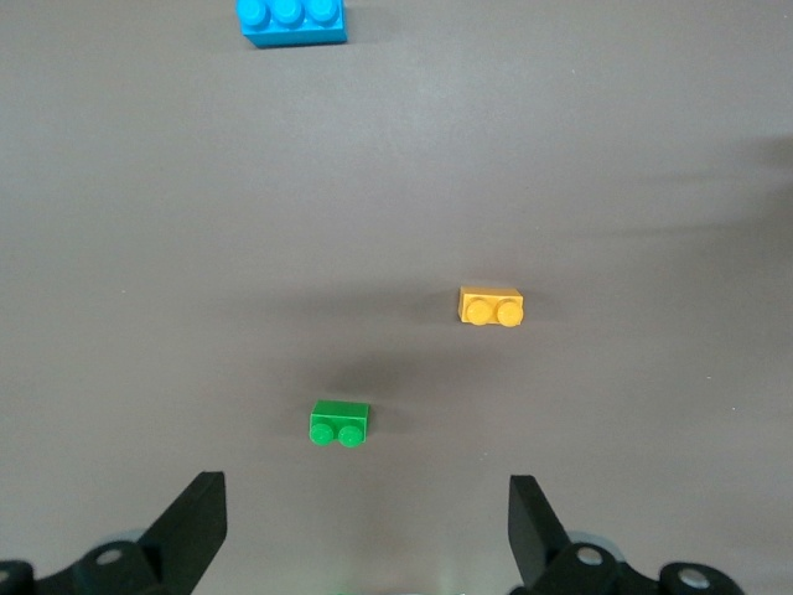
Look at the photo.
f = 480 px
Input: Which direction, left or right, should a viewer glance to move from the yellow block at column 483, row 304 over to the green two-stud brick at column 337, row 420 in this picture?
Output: left
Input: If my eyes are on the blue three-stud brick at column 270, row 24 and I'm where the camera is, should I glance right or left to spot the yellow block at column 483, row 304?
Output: right
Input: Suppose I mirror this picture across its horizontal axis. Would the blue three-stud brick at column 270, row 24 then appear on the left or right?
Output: left
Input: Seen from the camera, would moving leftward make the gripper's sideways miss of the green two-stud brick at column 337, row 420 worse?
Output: no
